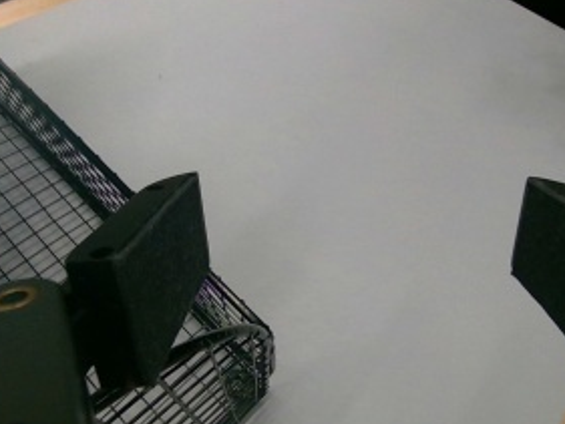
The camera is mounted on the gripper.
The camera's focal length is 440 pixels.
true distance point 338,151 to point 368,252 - 87 mm.
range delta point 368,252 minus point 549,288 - 198 mm.
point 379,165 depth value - 326 mm.
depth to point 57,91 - 355 mm.
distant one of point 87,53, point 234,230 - Point 87,53.
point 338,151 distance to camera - 332 mm.
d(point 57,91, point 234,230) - 185 mm.
